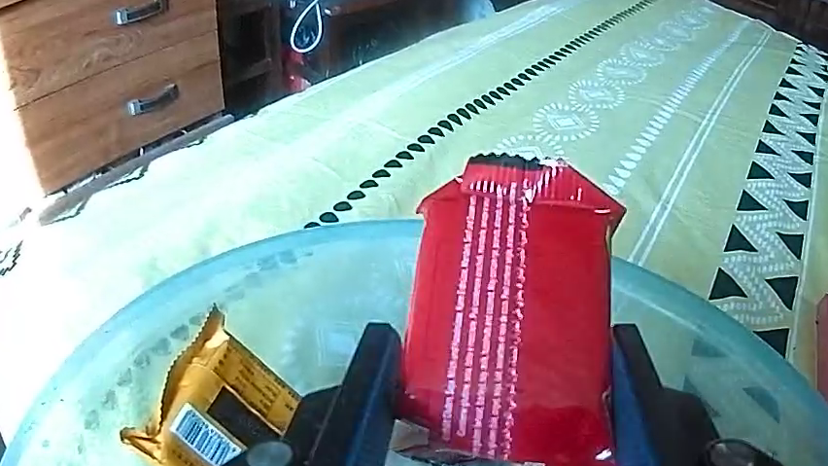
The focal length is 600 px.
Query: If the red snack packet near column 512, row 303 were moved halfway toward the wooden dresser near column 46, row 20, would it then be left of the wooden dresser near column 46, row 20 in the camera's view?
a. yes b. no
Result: b. no
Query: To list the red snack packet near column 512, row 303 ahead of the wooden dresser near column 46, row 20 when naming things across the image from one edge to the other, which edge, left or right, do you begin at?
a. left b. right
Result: b. right
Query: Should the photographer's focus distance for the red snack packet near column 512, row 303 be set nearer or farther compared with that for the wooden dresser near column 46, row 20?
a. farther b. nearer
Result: b. nearer
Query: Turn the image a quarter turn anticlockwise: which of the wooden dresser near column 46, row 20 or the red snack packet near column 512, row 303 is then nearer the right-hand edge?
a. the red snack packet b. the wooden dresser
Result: a. the red snack packet
